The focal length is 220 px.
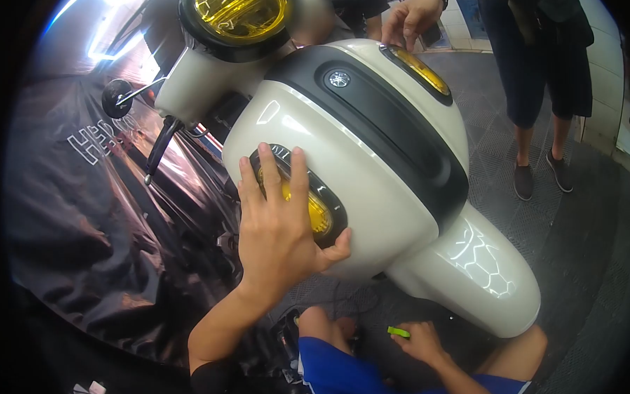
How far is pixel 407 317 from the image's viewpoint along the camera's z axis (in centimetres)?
72.4

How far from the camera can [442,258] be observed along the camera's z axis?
30.4cm

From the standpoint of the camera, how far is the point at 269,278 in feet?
0.72

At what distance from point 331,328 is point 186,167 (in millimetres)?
1962

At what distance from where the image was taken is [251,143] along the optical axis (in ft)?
0.89

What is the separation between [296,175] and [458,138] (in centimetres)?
24.6

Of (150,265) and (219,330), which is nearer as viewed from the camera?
(219,330)

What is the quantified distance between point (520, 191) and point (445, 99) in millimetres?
838

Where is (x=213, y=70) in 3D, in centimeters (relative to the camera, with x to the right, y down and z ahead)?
(-15.7, -18.8, 25.7)

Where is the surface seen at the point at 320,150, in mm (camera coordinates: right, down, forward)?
(6, -53, 243)

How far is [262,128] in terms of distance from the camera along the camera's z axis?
10.35 inches

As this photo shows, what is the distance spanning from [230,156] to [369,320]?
871 millimetres

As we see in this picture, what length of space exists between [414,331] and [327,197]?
1.156ft

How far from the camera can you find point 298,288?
1.18 metres

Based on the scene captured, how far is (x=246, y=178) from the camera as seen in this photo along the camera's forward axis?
0.25 meters

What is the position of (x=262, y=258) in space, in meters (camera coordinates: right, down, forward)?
(-0.057, 0.065, 0.219)

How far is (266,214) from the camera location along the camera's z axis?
22.5cm

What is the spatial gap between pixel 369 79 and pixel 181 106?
11.70 inches

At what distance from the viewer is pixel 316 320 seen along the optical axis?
582mm
